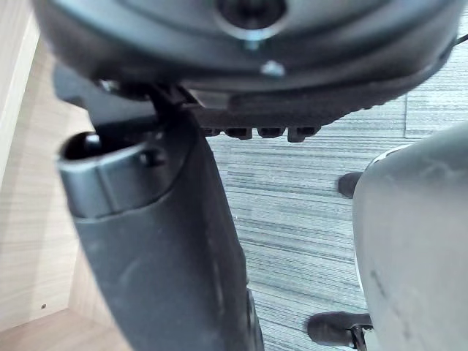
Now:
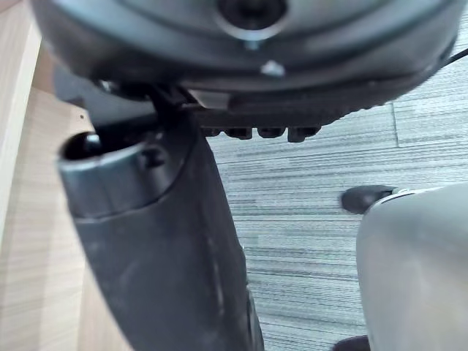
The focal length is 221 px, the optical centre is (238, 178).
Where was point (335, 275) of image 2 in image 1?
[320, 253]
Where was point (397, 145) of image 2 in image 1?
[403, 136]
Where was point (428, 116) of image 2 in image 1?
[441, 109]
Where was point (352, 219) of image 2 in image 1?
[346, 203]
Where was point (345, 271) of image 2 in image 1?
[331, 251]
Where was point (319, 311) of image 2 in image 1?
[301, 284]
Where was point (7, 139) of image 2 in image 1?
[16, 77]
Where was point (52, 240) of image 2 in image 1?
[54, 188]
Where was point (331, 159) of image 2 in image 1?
[335, 141]
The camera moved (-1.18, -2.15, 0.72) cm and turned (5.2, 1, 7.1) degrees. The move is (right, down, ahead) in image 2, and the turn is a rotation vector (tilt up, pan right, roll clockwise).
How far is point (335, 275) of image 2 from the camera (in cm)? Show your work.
Match in image 1: (320, 253)
Lens distortion: small
Corrected for the turn = (320, 253) rotated by (-5.2, -1, -7.1) degrees = (328, 265)
Parallax in y = 265 − 275 = -10 px
Pixels from centre = 265 − 178 = 87 px
Depth = (focal length × move down − pixels from centre × move ahead) / parallax = (221 × (-2.15) − 87 × 0.72) / (-10) = (-475.15 − 62.64) / (-10) = -537.79 / (-10) = 53.8 cm
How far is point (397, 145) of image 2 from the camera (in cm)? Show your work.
Match in image 1: (403, 136)
Lens distortion: small
Corrected for the turn = (403, 136) rotated by (-5.2, -1, -7.1) degrees = (389, 138)
Parallax in x = 389 − 397 = -8 px, too small to triangulate
Estimated depth ≈ 52.1 cm
